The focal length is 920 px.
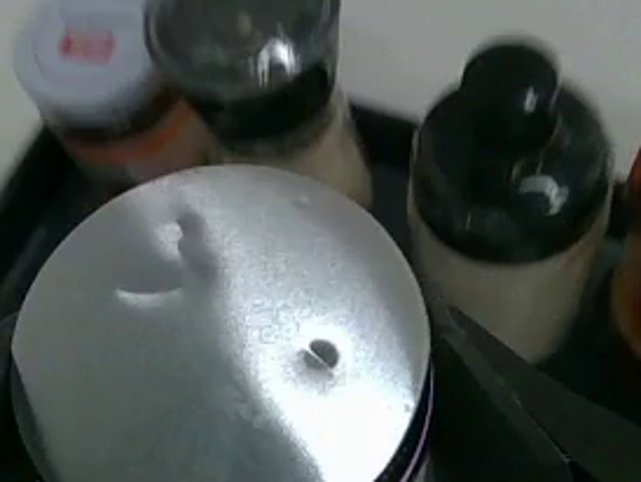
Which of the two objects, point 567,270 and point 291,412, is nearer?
point 291,412

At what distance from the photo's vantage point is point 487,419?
0.354 ft

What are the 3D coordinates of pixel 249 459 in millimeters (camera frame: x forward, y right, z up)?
(117, -9, -28)

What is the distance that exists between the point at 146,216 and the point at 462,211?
0.483 ft

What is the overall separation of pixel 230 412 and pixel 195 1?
19.0 centimetres

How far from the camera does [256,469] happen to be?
117mm

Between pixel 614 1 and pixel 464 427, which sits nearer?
pixel 464 427

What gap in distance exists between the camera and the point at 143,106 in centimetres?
32.9

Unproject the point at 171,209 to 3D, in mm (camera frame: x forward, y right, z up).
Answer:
(134, -22, 5)

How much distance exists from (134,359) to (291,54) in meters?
0.16

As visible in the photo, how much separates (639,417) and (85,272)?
263mm

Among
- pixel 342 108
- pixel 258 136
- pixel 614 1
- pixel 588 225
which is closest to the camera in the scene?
pixel 588 225

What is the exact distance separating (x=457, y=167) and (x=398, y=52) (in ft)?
0.57

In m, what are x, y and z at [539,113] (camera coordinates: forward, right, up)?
(0.242, 0.056, 0.033)

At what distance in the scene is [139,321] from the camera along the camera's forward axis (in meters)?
0.12

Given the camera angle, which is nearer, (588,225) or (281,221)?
(281,221)

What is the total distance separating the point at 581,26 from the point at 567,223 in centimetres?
18.6

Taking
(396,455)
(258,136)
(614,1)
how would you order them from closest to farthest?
(396,455) < (258,136) < (614,1)

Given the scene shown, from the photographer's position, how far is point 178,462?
117 millimetres

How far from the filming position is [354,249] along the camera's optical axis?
0.13 metres

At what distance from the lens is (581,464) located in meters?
0.09

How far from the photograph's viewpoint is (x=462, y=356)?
12.1cm

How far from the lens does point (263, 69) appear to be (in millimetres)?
268
